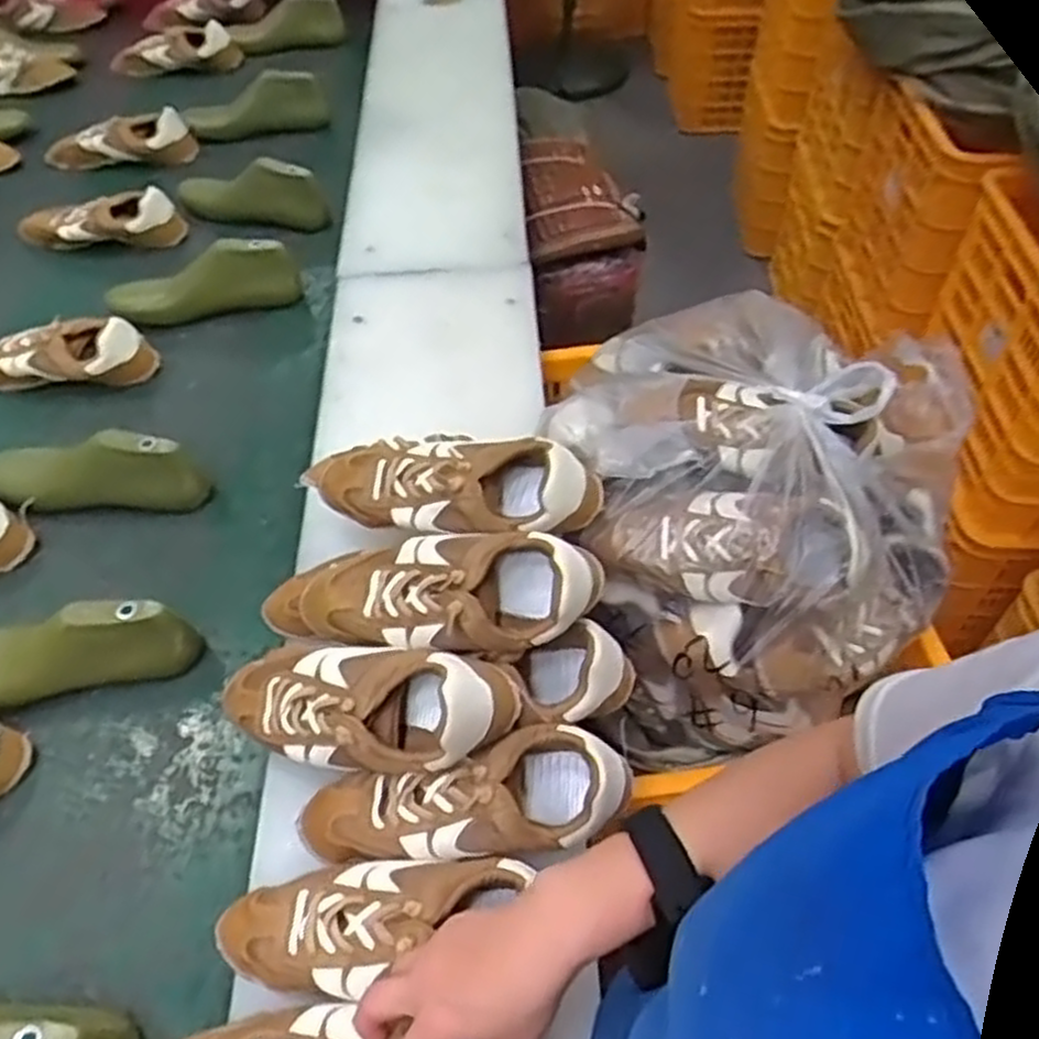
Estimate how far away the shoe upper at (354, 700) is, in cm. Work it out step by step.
Edges: (222, 704), (521, 715)
True size: about 22.0 cm
Size in pixels = sqrt((521 - 222)^2 + (715 - 704)^2) = 299 px
Focal length: about 840 px
Distance = focal length * true size / size in pixels = 840 * 22.0 / 299 = 61.8 cm
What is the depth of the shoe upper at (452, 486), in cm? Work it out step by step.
Edges: (302, 482), (601, 486)
True size: about 24.8 cm
Size in pixels = sqrt((601 - 302)^2 + (486 - 482)^2) = 299 px
Distance = focal length * true size / size in pixels = 840 * 24.8 / 299 = 69.7 cm
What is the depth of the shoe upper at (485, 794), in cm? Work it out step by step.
Edges: (299, 824), (632, 776)
True size: about 23.8 cm
Size in pixels = sqrt((632 - 299)^2 + (824 - 776)^2) = 336 px
Distance = focal length * true size / size in pixels = 840 * 23.8 / 336 = 59.5 cm
